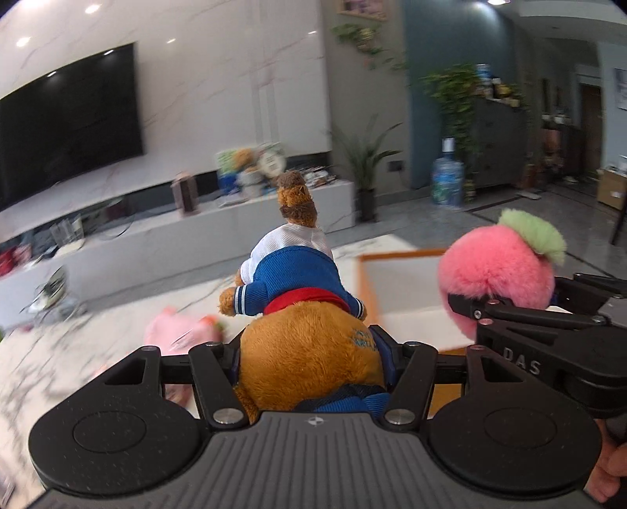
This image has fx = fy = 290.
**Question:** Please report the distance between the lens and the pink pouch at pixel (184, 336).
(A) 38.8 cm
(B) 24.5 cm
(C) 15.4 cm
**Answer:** A

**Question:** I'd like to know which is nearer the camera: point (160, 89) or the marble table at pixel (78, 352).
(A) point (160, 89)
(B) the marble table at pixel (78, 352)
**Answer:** B

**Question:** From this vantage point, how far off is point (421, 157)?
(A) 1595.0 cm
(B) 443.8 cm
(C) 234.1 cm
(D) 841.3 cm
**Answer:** C

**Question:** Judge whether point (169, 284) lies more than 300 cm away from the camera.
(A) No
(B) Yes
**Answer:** A

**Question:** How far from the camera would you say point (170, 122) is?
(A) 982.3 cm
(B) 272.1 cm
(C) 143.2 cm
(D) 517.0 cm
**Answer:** C

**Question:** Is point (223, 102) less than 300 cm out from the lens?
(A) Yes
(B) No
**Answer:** A

